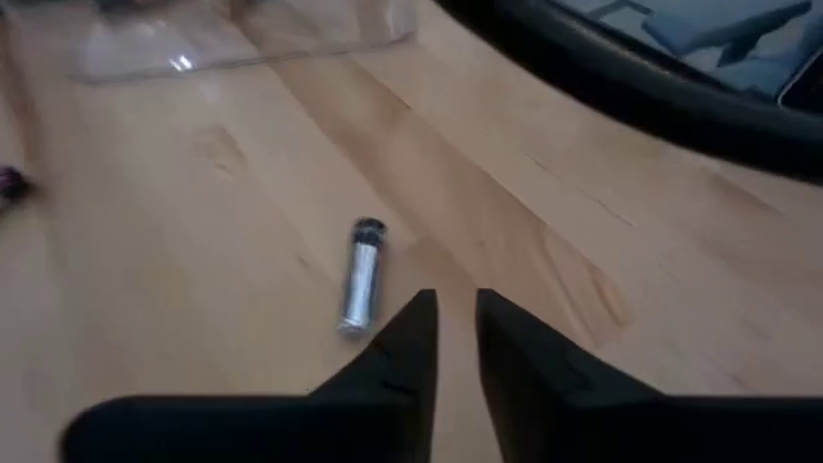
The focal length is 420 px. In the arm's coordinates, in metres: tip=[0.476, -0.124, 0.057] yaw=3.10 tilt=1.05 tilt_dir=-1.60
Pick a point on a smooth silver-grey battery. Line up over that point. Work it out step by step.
Smooth silver-grey battery: pixel (360, 275)
Where the gripper would land: (448, 376)
Gap right in the image ≈ -0.033 m
Gap up in the image ≈ 0.037 m
Image right, in the arm's axes = (cos(yaw), sin(yaw)) = (cos(3.10), sin(3.10)) = (-0.999, 0.042)
Image up, in the arm's axes = (-sin(yaw), cos(yaw)) = (-0.042, -0.999)
Move = gap right · image right + gap up · image up = -0.033 · (-0.999, 0.042) + 0.037 · (-0.042, -0.999) = (0.031, -0.038) m
New position = tip + move = (0.476, -0.124) + (0.031, -0.038) = (0.507, -0.162) m
Length of the move = √(0.031² + (-0.038)²) = 0.049 m
Lined up to begin with (within 0.02 m)? 0.049 ≥ 0.02, so no
